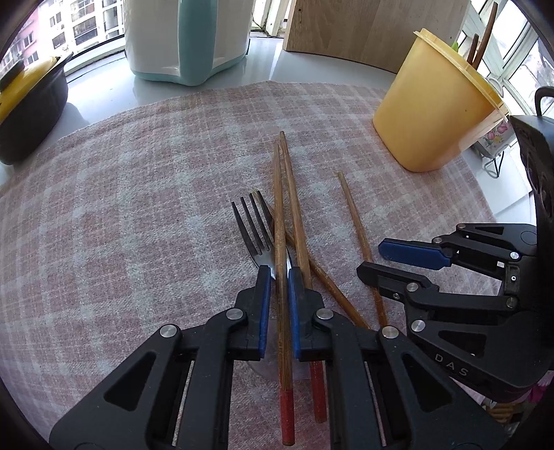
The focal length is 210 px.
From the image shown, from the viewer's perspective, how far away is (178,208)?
0.134 metres

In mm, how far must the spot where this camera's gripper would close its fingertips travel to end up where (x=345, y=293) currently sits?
50

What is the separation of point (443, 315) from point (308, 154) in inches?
6.20

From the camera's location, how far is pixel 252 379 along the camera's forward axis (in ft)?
0.329

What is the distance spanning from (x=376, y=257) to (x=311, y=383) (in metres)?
0.105

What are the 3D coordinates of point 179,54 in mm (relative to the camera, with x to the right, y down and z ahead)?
(-84, -140, 127)

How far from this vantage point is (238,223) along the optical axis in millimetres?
138

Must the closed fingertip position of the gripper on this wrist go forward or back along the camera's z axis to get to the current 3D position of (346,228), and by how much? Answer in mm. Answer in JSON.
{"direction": "forward", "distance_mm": 26}

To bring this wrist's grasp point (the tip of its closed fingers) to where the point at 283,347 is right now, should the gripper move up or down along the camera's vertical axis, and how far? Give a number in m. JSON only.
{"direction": "down", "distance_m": 0.040}

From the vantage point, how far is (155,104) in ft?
0.556

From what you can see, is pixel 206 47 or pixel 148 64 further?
pixel 148 64

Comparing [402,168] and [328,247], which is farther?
[402,168]

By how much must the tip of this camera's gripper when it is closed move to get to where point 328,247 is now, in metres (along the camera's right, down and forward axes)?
(0.036, -0.014, 0.016)

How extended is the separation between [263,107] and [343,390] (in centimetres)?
22.1

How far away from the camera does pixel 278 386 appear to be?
0.332 ft

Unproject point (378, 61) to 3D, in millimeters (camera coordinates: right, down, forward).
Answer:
(226, -352, 343)

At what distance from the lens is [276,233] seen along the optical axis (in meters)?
0.135

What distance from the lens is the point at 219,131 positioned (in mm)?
168

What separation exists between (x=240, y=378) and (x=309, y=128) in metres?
0.211

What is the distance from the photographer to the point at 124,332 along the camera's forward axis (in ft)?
0.304

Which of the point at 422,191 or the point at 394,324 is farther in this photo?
the point at 422,191

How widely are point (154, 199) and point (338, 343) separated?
0.140 m

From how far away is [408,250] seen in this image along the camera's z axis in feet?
0.427

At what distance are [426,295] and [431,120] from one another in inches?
6.25

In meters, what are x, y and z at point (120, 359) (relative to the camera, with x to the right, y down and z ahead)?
(-0.099, 0.089, 0.084)
